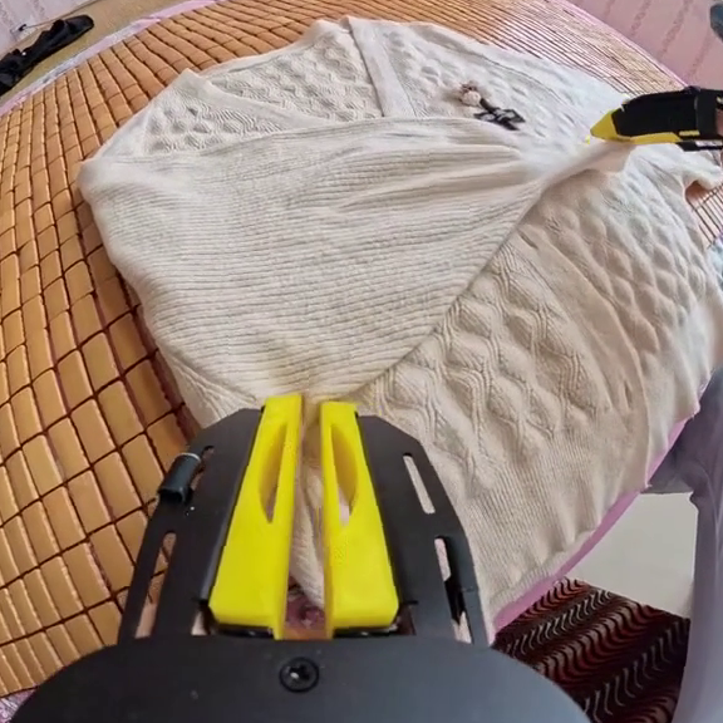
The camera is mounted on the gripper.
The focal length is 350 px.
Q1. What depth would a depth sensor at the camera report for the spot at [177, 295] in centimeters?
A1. 19 centimeters

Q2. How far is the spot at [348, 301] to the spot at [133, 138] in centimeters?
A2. 28 centimeters

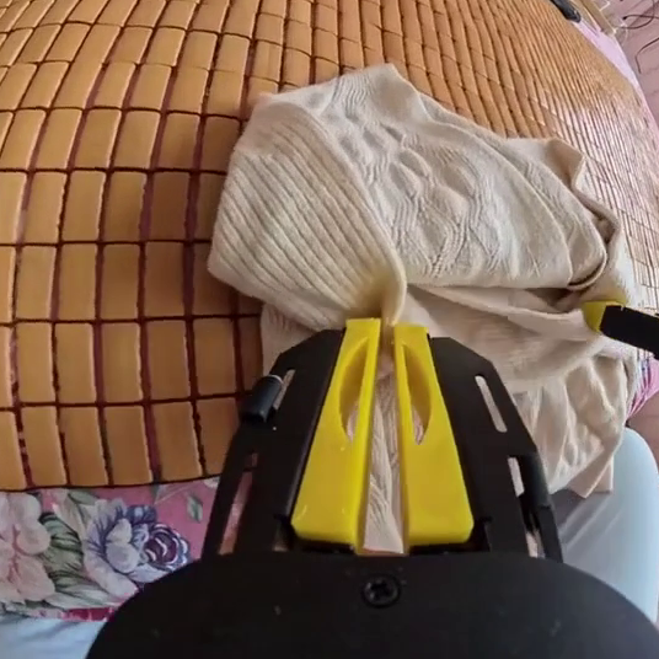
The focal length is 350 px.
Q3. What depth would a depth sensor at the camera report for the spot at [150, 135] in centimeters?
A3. 17 centimeters

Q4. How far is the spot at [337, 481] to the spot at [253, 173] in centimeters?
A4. 14 centimeters

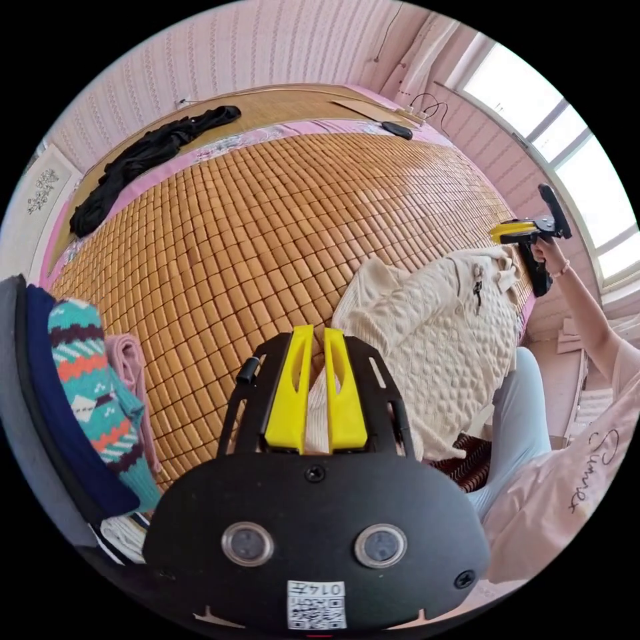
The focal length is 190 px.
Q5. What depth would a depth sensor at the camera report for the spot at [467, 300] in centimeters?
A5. 36 centimeters

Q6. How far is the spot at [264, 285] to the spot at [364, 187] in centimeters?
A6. 36 centimeters

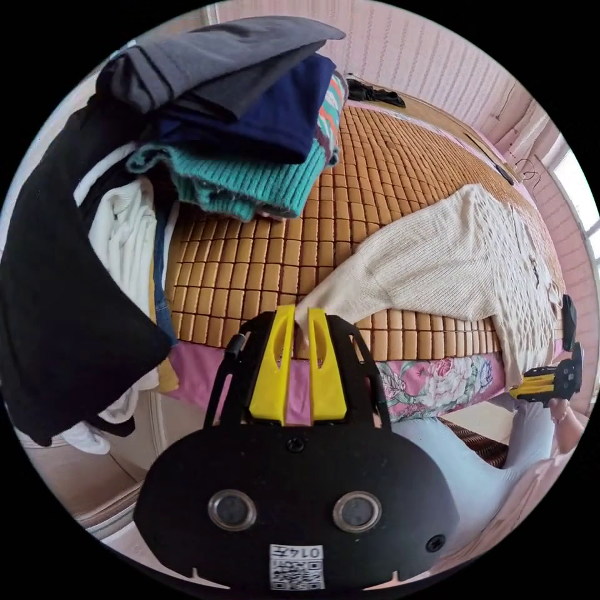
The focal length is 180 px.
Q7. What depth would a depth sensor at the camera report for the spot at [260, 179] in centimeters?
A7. 15 centimeters

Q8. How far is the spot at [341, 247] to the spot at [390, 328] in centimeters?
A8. 14 centimeters

